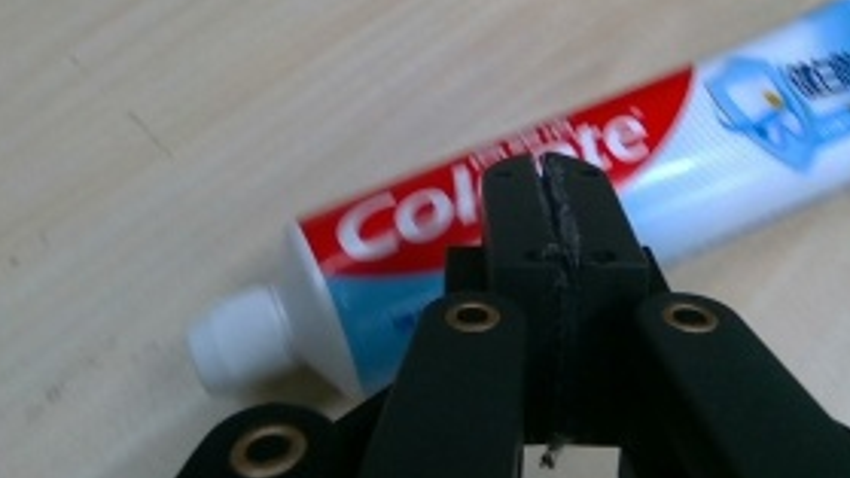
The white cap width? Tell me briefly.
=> About 0.8 inches, judging by the image.
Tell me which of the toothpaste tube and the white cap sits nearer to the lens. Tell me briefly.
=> The closer one is the white cap.
